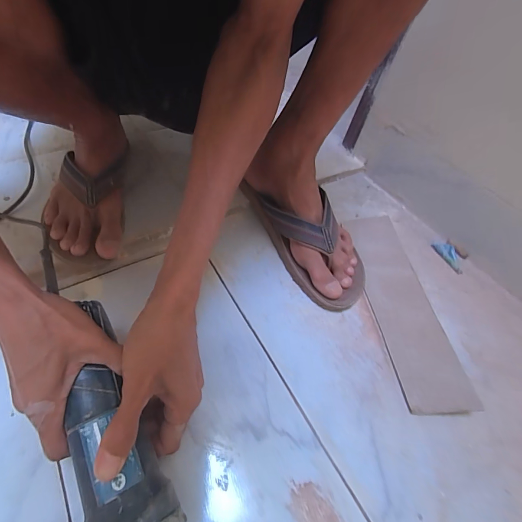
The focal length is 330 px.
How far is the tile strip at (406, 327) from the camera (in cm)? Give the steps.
Opposite edges: (353, 220), (449, 414)
True size ≈ 29.7 cm
Size in pixels = √((449 - 353)² + (414 - 220)²) = 216 px
Depth = focal length × true size / size in pixels = 330 × 29.7 / 216 = 45.4 cm
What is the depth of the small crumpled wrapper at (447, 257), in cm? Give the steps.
Opposite edges: (432, 243), (462, 272)
True size ≈ 6.5 cm
Size in pixels = √((462 - 432)² + (272 - 243)²) = 42 px
Depth = focal length × true size / size in pixels = 330 × 6.5 / 42 = 51.1 cm
